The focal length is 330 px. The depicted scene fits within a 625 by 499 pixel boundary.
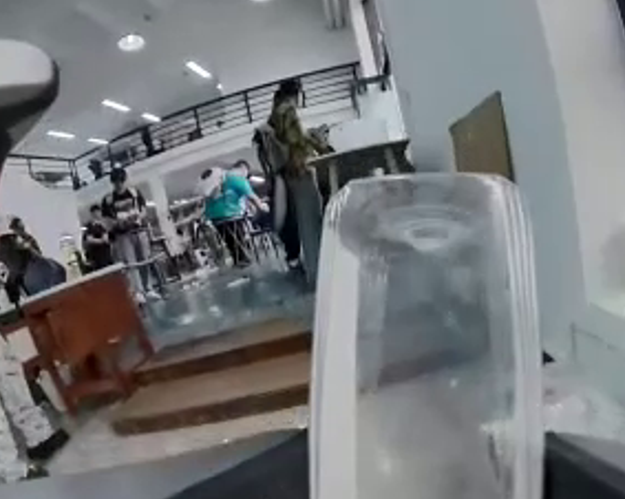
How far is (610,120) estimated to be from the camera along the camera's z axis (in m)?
0.542

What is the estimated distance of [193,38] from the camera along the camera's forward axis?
6.374 metres

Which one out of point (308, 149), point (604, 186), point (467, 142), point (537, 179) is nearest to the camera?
point (604, 186)

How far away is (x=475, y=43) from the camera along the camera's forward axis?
954 millimetres

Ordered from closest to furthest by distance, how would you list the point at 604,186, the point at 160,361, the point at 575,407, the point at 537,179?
the point at 575,407 → the point at 604,186 → the point at 537,179 → the point at 160,361

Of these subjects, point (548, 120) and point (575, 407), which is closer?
point (575, 407)

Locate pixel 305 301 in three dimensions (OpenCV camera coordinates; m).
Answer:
(-0.045, 0.305, 2.005)

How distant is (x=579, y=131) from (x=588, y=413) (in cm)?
60.3

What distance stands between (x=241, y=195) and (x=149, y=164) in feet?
14.706

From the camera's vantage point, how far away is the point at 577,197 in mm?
589

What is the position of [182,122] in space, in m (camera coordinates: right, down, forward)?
(-2.988, -2.791, 7.518)

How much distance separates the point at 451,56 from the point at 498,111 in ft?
1.659

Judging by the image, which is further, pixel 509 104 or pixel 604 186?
pixel 509 104

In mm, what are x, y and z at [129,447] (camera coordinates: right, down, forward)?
(-880, 849, 1378)

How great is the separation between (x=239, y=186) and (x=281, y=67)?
3.601 meters

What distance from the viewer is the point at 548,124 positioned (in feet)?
2.116

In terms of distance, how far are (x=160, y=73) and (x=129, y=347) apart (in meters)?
6.646

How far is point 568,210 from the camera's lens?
0.636 metres

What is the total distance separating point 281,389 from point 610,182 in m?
1.360

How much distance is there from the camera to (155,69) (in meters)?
6.662

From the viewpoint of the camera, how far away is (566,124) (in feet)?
1.879

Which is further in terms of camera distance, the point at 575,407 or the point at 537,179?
the point at 537,179

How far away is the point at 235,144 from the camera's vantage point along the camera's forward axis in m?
7.267
